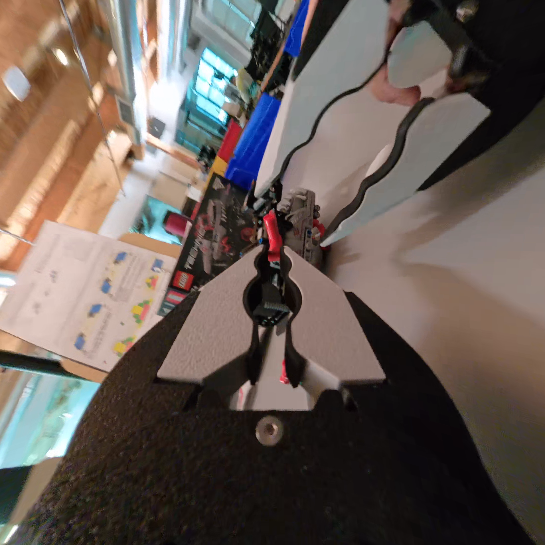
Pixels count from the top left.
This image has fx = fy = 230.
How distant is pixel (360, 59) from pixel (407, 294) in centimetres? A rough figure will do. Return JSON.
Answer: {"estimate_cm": 13}
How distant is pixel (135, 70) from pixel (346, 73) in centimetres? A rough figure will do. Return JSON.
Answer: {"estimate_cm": 567}
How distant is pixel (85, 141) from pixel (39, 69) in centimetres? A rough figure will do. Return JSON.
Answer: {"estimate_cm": 157}
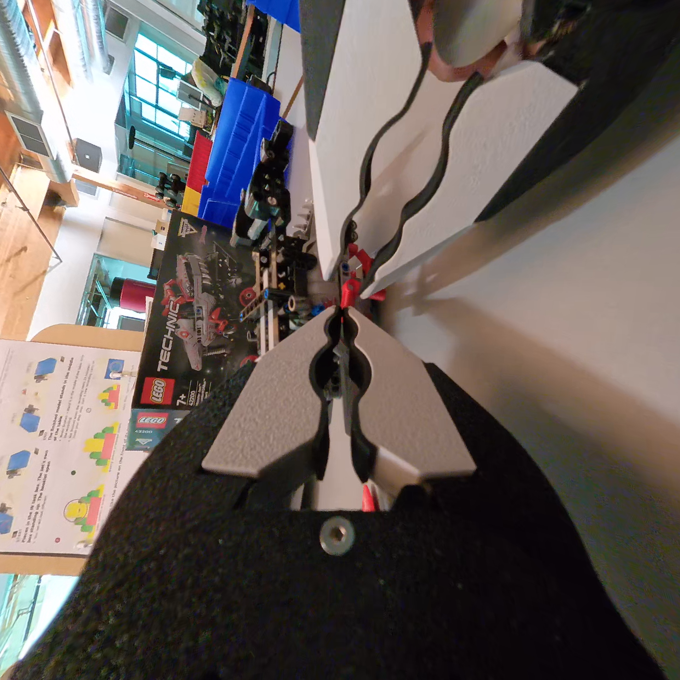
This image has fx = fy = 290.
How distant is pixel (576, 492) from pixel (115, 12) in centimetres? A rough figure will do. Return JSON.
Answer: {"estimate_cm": 845}
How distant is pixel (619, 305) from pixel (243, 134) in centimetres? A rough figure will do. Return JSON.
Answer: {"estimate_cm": 61}
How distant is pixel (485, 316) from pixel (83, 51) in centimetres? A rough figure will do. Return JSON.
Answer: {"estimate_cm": 775}
